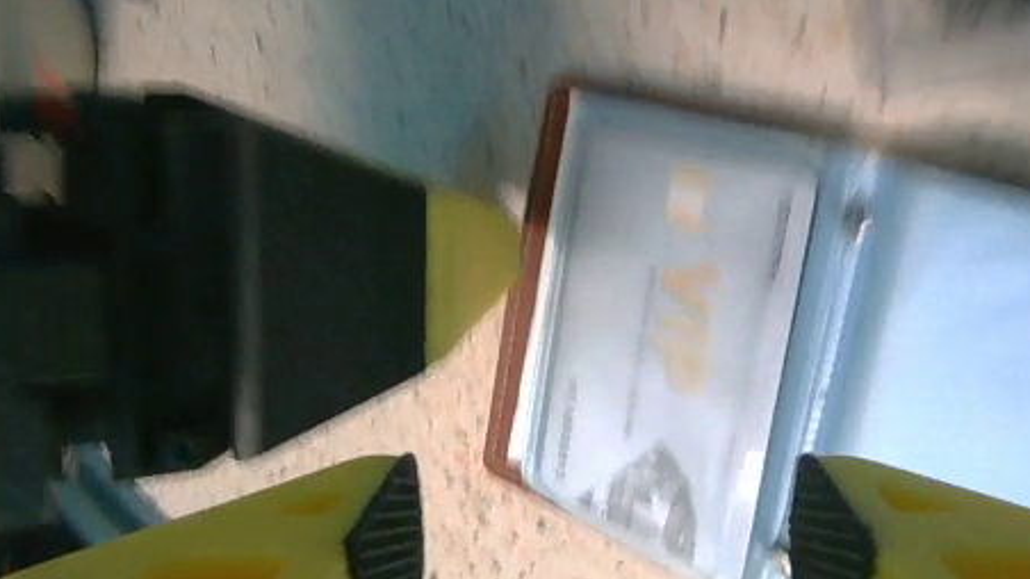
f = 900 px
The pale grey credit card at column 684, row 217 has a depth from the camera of 18.5 centimeters.
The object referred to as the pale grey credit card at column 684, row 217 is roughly 9.5 centimeters long.
